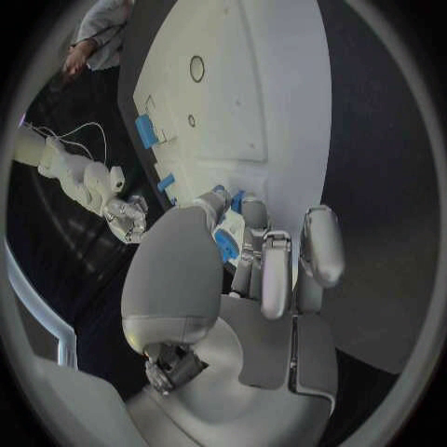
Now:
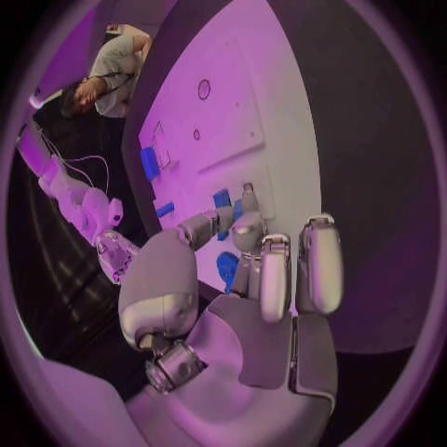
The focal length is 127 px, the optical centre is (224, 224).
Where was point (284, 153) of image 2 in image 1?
[286, 178]
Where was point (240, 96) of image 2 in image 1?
[242, 92]
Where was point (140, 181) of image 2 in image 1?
[139, 139]
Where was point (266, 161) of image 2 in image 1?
[265, 177]
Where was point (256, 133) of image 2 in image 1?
[257, 147]
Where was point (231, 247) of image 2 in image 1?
[227, 229]
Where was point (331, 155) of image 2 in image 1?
[336, 202]
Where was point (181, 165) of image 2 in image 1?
[178, 143]
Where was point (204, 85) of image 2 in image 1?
[197, 63]
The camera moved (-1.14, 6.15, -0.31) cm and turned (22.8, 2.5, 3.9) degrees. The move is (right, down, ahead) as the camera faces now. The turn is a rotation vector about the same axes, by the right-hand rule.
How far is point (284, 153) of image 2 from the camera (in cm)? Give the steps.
Match in image 1: (286, 178)
Lens distortion: too large to triangulate
Depth: about 10.8 cm
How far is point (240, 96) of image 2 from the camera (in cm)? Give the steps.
Match in image 1: (242, 92)
Lens distortion: too large to triangulate
Depth: about 10.6 cm
